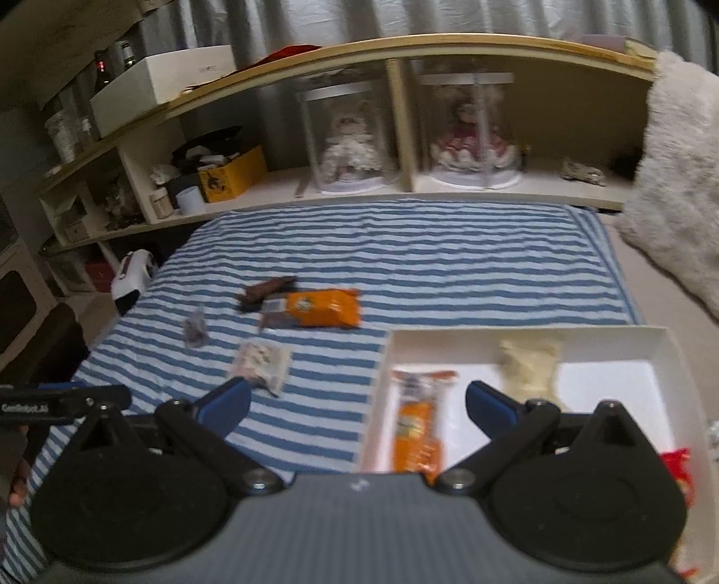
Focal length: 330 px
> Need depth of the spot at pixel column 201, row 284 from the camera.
48.8cm
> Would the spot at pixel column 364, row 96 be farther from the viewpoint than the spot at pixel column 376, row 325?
yep
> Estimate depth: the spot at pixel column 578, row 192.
50.9cm
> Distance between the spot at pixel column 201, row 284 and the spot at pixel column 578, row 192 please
69.0cm
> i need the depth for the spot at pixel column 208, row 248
57.8cm
